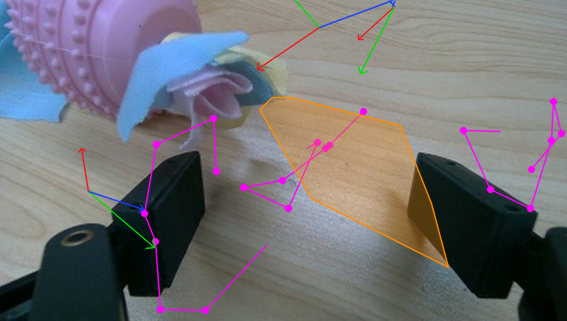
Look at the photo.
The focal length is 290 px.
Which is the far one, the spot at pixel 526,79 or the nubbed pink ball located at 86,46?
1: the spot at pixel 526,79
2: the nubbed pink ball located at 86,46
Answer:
1: the spot at pixel 526,79
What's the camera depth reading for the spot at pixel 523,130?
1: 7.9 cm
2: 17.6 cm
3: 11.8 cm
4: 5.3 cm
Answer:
3: 11.8 cm
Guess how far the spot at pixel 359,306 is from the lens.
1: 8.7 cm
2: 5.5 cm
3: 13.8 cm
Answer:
1: 8.7 cm
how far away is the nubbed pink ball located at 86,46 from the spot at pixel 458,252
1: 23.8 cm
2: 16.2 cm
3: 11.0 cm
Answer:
3: 11.0 cm
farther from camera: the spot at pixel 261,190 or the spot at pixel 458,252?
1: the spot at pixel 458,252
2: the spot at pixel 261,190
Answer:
2: the spot at pixel 261,190
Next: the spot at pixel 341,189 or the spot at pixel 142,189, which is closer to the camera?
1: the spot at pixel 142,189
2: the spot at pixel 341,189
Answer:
1: the spot at pixel 142,189
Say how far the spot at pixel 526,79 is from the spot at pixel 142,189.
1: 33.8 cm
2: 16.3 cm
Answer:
2: 16.3 cm
